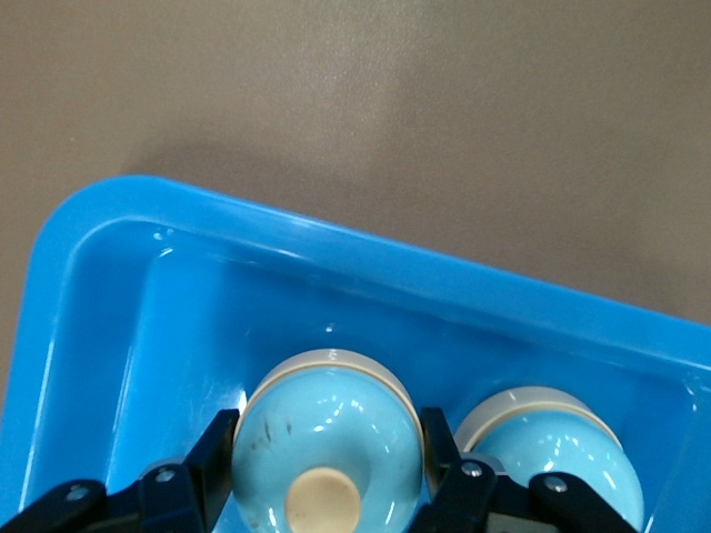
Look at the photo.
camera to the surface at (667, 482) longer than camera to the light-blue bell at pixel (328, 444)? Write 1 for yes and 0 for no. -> 1
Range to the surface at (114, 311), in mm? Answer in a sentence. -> The estimated depth of the surface at (114, 311) from the camera is 149 mm.
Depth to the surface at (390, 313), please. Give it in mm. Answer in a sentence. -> The estimated depth of the surface at (390, 313) from the camera is 164 mm.
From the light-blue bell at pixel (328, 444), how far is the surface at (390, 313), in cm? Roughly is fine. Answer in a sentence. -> Measured in 3D, the distance from the light-blue bell at pixel (328, 444) to the surface at (390, 313) is 6 cm.
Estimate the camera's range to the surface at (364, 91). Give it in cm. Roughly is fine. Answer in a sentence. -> The distance between the lens and the surface at (364, 91) is 16 cm.
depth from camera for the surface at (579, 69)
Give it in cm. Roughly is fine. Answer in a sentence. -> The surface at (579, 69) is at a depth of 15 cm.
